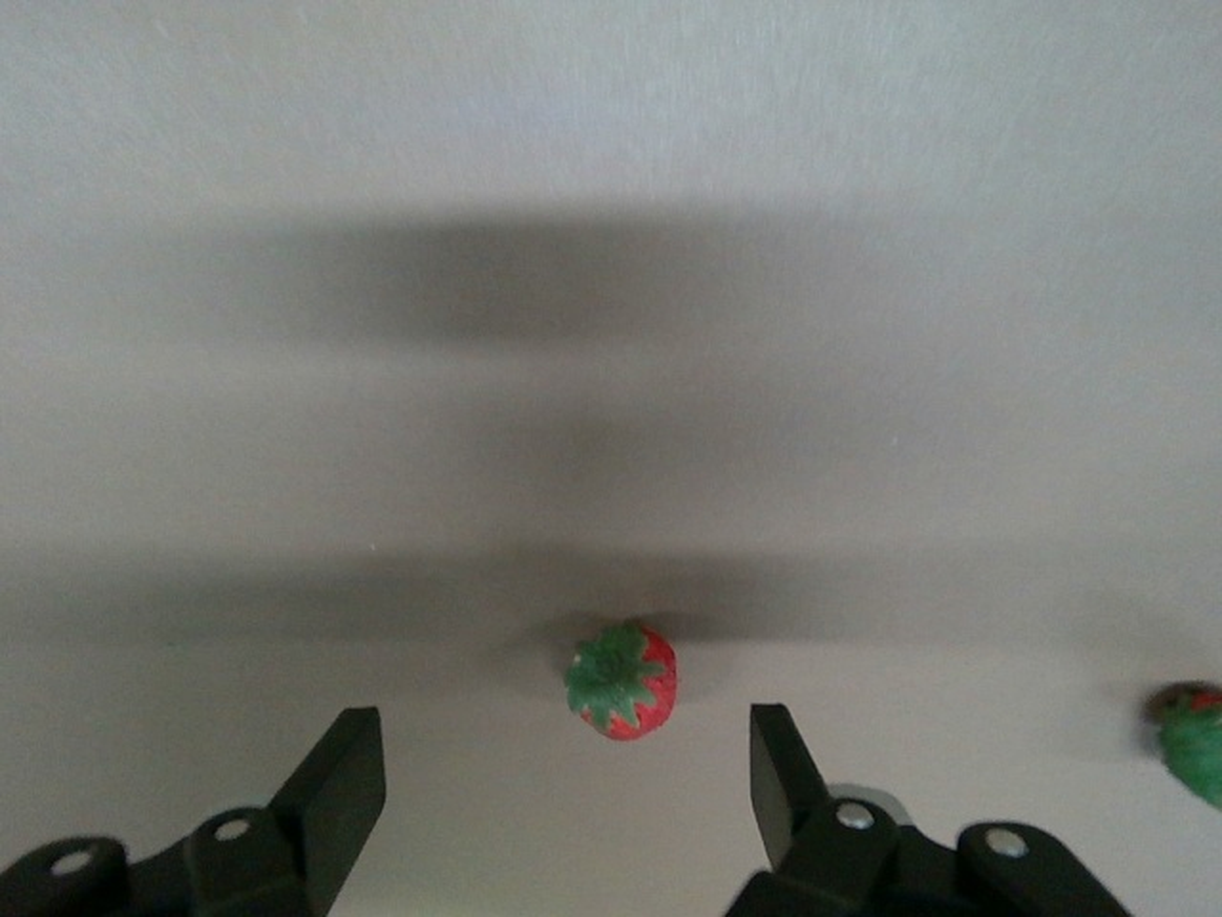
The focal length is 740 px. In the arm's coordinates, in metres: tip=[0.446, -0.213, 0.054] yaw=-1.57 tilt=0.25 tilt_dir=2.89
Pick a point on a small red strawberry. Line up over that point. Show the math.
Small red strawberry: at (625, 681)
Going straight down, the gripper lands at: (589, 593)
Gap right in the image: about 0.012 m
Gap up in the image: about -0.014 m
Image right, in the arm's axes = (cos(yaw), sin(yaw)) = (cos(-1.57), sin(-1.57)) = (0.001, -1.000)
Image up, in the arm's axes = (-sin(yaw), cos(yaw)) = (1.000, 0.001)
Move = gap right * image right + gap up * image up = 0.012 * (0.001, -1.000) + (-0.014) * (1.000, 0.001) = (-0.014, -0.012) m
Target = tip + move = (0.446, -0.213) + (-0.014, -0.012) = (0.432, -0.225) m
Length of the move = sqrt((-0.014)^2 + (-0.012)^2) = 0.018 m
Lined up already (within 0.02 m)? 0.018 < 0.02, so yes
